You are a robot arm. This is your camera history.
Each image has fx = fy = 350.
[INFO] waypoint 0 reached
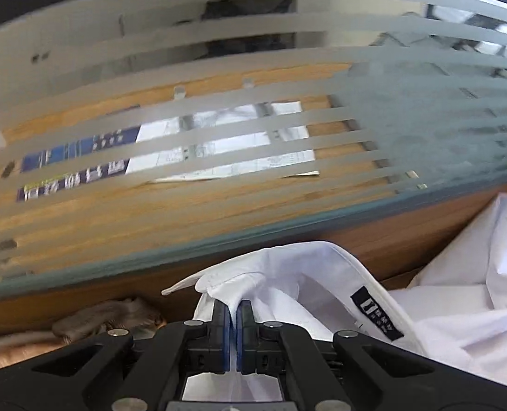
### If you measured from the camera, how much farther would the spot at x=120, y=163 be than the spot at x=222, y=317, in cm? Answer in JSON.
{"estimate_cm": 7.5}

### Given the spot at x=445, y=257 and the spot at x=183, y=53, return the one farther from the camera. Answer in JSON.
{"estimate": "spot at x=445, y=257"}

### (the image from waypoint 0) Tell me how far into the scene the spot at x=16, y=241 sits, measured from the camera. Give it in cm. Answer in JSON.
{"estimate_cm": 20.5}

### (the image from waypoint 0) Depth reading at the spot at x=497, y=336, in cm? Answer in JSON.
{"estimate_cm": 27.3}

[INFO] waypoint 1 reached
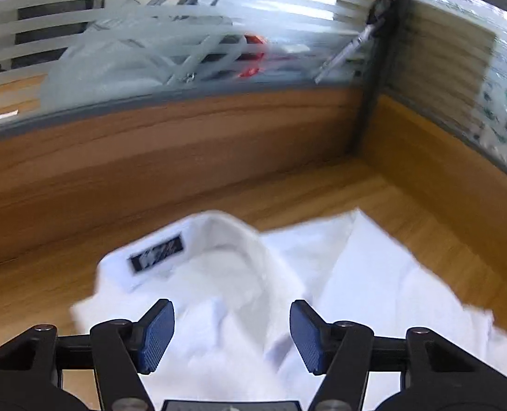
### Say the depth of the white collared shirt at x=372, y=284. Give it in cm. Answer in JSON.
{"estimate_cm": 32.8}

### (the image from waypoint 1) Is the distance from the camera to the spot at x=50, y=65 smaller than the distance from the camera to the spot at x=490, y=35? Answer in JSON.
{"estimate": true}

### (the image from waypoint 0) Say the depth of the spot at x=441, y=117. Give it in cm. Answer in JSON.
{"estimate_cm": 23.4}

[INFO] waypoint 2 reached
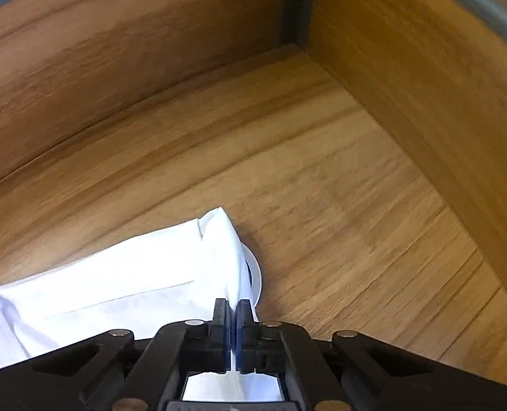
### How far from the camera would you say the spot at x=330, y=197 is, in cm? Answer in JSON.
{"estimate_cm": 23.0}

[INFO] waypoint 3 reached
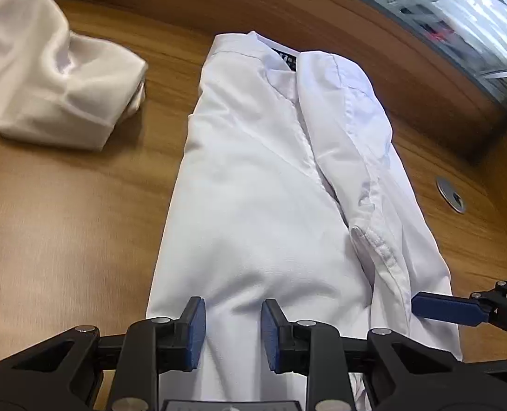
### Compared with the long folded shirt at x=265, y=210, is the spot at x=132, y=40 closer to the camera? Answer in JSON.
{"estimate": false}

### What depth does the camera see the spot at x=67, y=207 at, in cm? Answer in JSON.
{"estimate_cm": 16.8}

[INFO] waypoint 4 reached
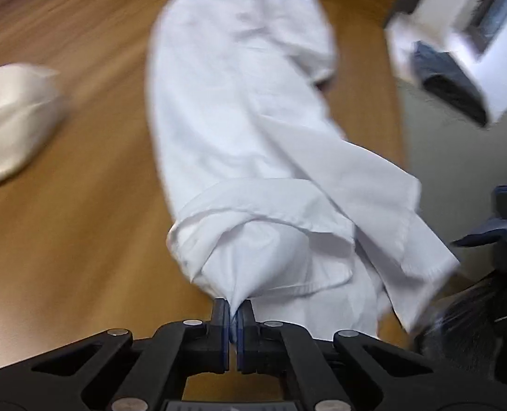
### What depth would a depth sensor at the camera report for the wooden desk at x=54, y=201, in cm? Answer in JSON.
{"estimate_cm": 21.3}

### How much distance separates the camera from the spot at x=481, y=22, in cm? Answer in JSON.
{"estimate_cm": 99.6}

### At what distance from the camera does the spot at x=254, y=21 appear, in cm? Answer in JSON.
{"estimate_cm": 36.9}

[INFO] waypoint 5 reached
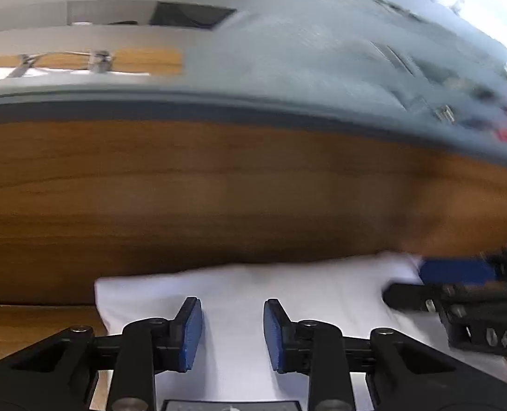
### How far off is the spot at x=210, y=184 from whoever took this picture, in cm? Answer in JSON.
{"estimate_cm": 17.8}

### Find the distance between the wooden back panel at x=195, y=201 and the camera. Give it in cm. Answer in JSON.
{"estimate_cm": 18.2}

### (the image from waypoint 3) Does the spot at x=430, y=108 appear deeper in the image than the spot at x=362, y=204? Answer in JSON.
{"estimate": true}

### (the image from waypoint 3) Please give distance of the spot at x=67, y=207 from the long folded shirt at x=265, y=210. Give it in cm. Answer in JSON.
{"estimate_cm": 10.9}

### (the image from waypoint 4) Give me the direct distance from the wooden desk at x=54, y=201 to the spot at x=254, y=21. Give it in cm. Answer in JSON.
{"estimate_cm": 29.9}

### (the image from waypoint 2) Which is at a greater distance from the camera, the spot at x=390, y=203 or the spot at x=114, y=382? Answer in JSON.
{"estimate": "spot at x=390, y=203"}

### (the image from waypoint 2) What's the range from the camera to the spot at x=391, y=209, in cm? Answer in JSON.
{"estimate_cm": 22.9}

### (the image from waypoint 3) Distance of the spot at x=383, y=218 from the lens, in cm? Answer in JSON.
{"estimate_cm": 20.8}

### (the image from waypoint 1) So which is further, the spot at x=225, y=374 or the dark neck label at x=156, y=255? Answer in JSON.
{"estimate": "dark neck label at x=156, y=255"}

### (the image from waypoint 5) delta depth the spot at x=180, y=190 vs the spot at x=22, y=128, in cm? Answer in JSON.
{"estimate_cm": 4.5}

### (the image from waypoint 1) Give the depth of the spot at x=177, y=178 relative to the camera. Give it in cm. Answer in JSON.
{"estimate_cm": 37.8}

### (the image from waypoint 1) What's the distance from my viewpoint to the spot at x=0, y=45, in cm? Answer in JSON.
{"estimate_cm": 19.5}

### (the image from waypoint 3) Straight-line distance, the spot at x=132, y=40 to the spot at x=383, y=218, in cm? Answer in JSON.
{"estimate_cm": 28.3}

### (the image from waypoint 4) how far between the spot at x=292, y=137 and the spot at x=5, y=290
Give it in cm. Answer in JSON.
{"estimate_cm": 21.5}

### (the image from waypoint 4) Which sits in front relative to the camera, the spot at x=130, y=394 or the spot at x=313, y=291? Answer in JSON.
{"estimate": "spot at x=130, y=394"}

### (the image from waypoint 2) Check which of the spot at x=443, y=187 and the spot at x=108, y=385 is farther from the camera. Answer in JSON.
{"estimate": "spot at x=443, y=187"}

